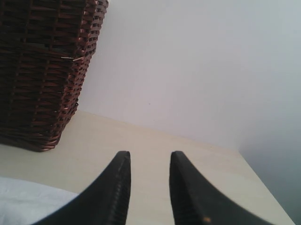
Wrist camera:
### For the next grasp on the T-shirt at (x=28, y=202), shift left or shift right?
Left!

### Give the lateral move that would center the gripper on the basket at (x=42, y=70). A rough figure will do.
Approximately 18 centimetres to the left.

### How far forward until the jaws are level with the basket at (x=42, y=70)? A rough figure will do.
It's 30 centimetres.

